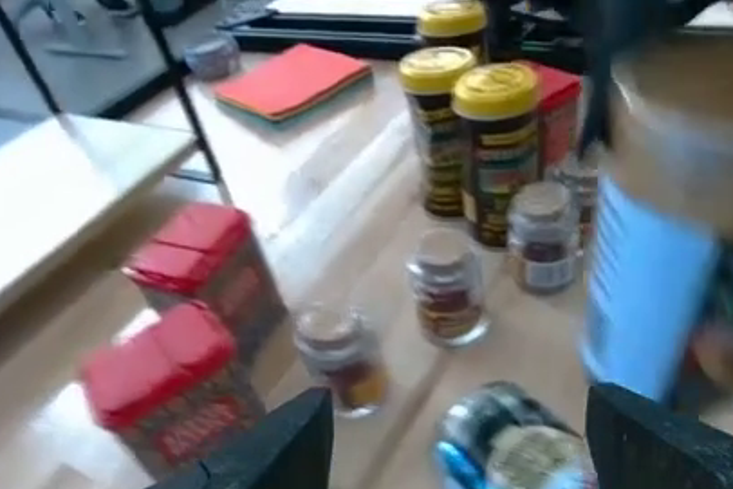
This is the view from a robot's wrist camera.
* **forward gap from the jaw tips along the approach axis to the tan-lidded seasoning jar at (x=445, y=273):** 20 centimeters
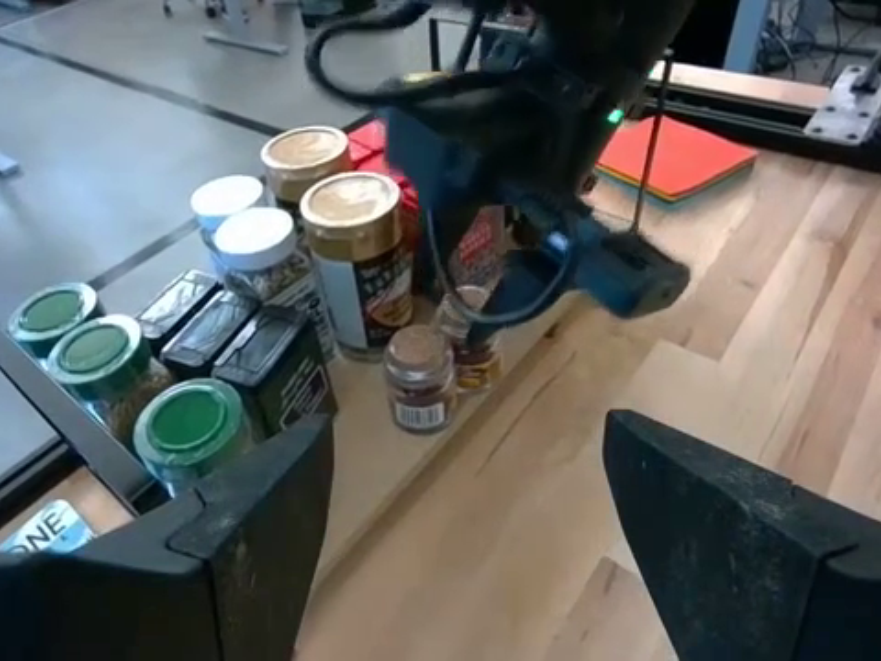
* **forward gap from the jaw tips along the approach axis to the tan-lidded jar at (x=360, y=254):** 23 centimeters
